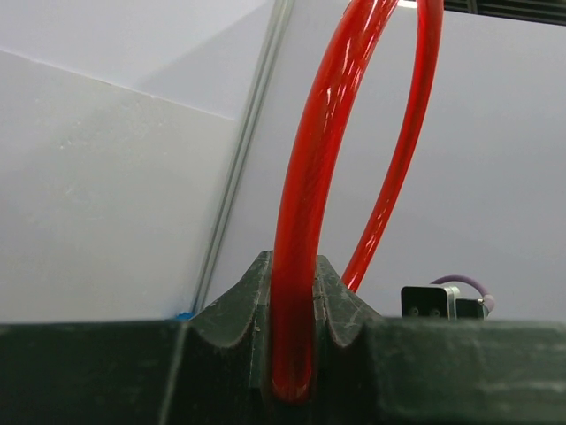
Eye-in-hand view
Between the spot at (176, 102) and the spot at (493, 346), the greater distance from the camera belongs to the spot at (176, 102).
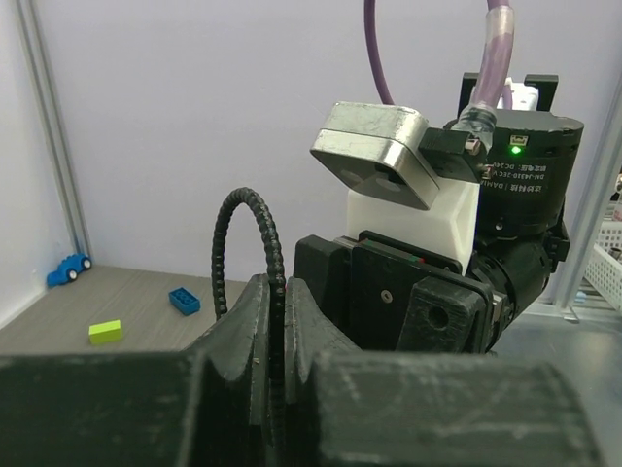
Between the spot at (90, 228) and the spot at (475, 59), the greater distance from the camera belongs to the spot at (90, 228).
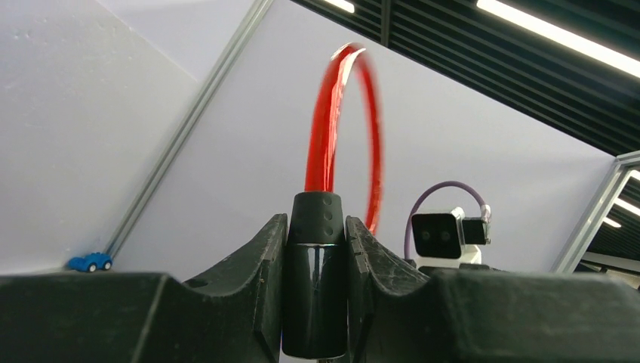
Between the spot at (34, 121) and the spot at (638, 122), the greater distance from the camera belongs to the spot at (638, 122).
